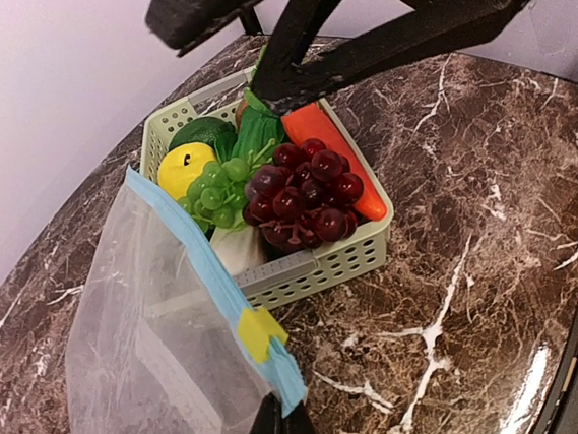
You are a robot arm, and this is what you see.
What distance is the surface at (52, 88) from the camera at? A rough figure will do.
=> Roughly 0.47m.
Which is more close to camera, the surface at (95, 130) or the surface at (74, 68)?
=> The surface at (74, 68).
Checking: how far is the surface at (52, 88) from the surface at (95, 130)? A rough figure will do.
=> Roughly 0.12m.
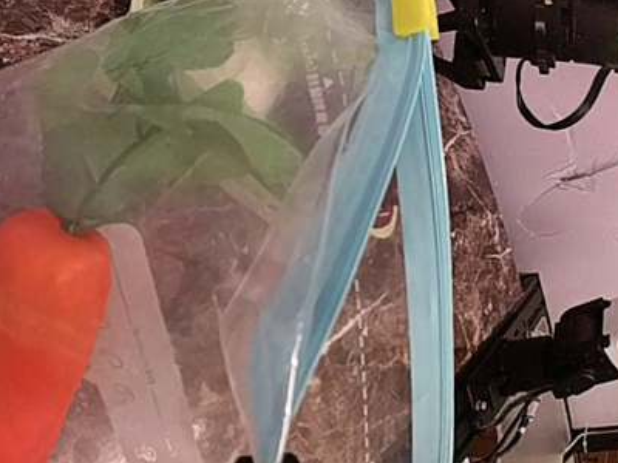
What distance is the surface at (533, 303) from the camera at? A rough figure will do.
=> Roughly 0.71m.
Which is more close to camera, the surface at (427, 233) or the surface at (488, 368)?
=> The surface at (427, 233).
Checking: how far is the surface at (533, 303) from the surface at (285, 16)? A rough figure will do.
=> Roughly 0.68m.
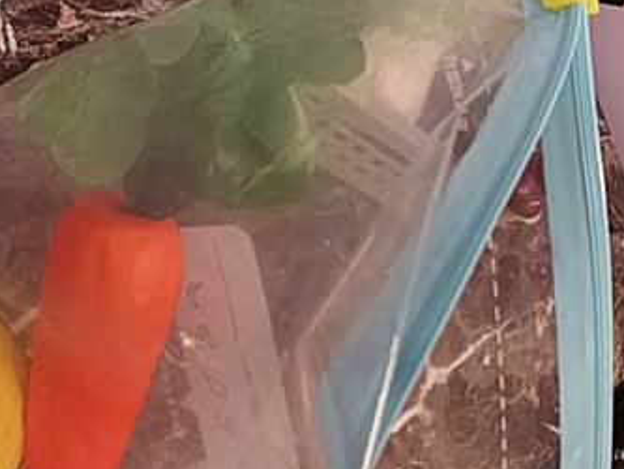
What distance is the surface at (330, 413) from the camera at? A rough figure will do.
=> Roughly 0.08m.
Which is more close to camera, the surface at (476, 353) or the surface at (613, 269)?
=> The surface at (476, 353).
Checking: how far is the surface at (476, 353) from the surface at (371, 338)? A rough figure will do.
=> Roughly 0.37m.
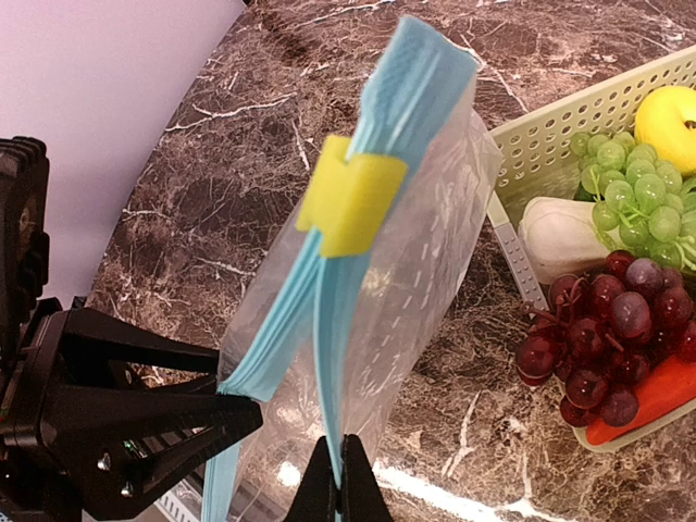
What distance is the surface at (146, 186) from the camera at? A rough figure will do.
=> Roughly 0.56m.
Which is more close to camera, the surface at (332, 501) or the surface at (542, 337)?
=> The surface at (332, 501).
Checking: how far is the surface at (110, 71) from the surface at (332, 501)? A rough figure will do.
=> Roughly 0.71m.
